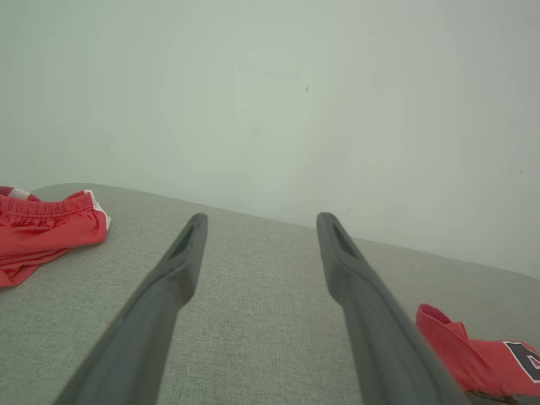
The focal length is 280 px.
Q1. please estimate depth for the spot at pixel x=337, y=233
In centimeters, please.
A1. 9.7

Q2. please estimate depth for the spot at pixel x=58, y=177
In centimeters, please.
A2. 61.6

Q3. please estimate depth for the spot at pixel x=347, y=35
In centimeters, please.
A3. 56.0

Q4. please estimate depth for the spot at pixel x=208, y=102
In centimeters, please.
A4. 58.2

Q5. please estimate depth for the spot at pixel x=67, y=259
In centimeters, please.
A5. 27.8

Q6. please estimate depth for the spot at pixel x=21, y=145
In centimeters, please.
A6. 58.8

